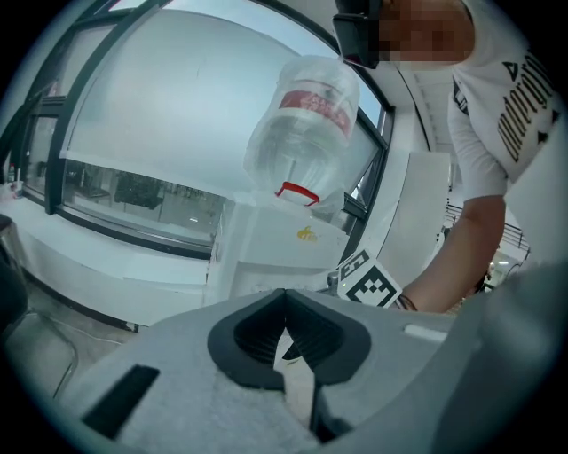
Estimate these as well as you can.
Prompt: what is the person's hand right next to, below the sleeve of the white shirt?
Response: a black and white square marker

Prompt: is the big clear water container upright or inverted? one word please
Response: inverted

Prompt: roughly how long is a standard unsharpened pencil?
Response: about 19 cm

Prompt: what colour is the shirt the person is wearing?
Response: the shirt is white with black lettering.

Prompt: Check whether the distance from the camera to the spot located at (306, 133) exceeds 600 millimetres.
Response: no

